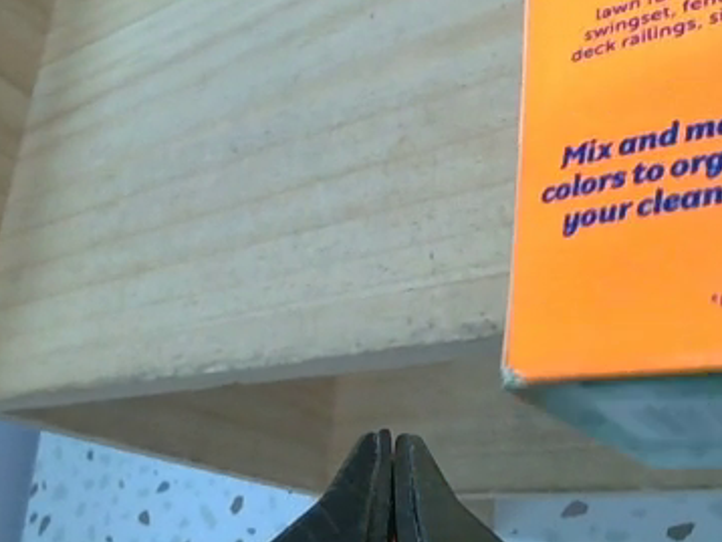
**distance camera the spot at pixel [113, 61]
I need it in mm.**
Roughly 298 mm.

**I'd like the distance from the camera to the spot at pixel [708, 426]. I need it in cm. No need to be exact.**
Looks like 9 cm.

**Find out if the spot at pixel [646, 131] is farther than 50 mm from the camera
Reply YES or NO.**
YES

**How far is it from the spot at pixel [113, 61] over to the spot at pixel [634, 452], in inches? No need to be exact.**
10 in

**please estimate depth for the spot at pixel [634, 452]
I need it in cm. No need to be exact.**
It's about 11 cm away.

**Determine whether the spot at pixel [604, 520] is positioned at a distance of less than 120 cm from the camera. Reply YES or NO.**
YES

